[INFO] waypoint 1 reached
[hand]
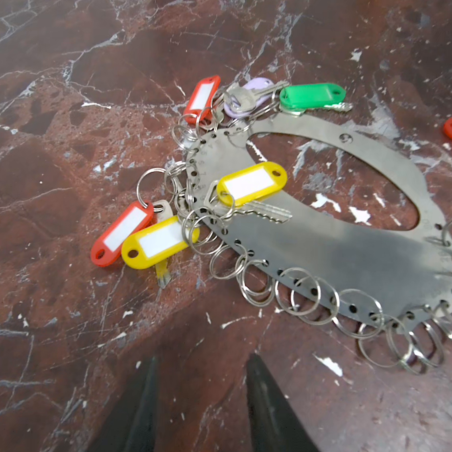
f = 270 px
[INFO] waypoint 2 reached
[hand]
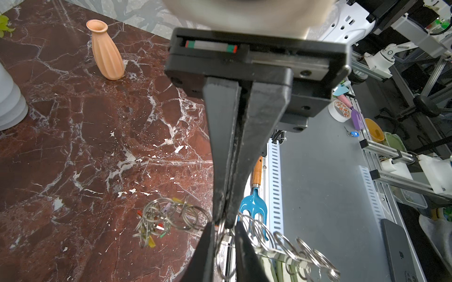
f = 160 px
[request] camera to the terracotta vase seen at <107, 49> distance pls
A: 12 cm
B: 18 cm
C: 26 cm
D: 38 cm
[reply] D
